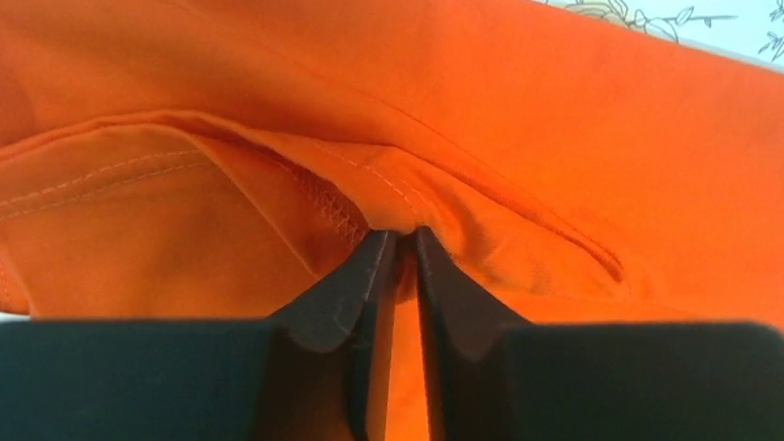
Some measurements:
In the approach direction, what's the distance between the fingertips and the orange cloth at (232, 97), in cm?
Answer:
About 2.0 centimeters, forward only.
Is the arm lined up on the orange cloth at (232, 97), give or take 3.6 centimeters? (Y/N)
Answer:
N
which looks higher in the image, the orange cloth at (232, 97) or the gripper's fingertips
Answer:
In the image, the orange cloth at (232, 97) appears higher than the gripper's fingertips.
